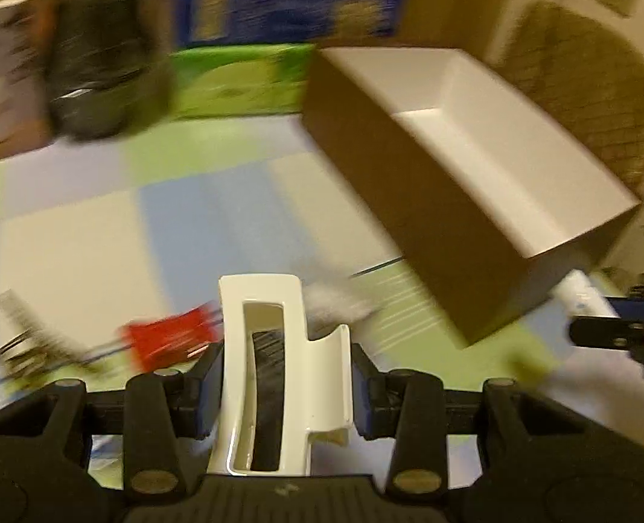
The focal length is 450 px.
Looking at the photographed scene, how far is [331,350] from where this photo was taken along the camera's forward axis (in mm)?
147

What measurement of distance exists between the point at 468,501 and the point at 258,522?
0.098ft

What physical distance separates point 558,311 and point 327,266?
0.248m

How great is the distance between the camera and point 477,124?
1.931 feet

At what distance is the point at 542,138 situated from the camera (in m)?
0.499

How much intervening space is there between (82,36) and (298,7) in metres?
0.242

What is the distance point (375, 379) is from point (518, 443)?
0.044m

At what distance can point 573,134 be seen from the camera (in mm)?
464

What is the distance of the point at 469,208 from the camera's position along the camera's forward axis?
0.330 meters

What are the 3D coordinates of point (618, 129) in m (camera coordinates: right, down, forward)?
(0.600, -0.254, 0.731)

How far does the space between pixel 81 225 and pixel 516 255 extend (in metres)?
0.369

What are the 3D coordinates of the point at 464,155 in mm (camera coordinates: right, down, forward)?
(195, -141, 580)

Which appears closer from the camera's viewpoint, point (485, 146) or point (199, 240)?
point (199, 240)

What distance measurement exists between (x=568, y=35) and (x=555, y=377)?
761mm

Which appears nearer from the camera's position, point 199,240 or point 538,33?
point 199,240

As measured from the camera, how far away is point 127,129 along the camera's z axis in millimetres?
480

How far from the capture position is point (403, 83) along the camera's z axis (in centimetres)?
57.4

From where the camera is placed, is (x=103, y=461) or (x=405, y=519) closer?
(x=405, y=519)

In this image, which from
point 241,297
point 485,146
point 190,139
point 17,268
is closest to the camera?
point 241,297

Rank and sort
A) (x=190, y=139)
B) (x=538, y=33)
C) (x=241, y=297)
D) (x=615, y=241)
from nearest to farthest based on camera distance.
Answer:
(x=241, y=297)
(x=615, y=241)
(x=190, y=139)
(x=538, y=33)

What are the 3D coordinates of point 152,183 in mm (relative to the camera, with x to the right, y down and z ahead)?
(-172, -79, 430)

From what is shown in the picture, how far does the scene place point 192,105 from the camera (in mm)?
497

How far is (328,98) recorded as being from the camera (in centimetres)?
46.4
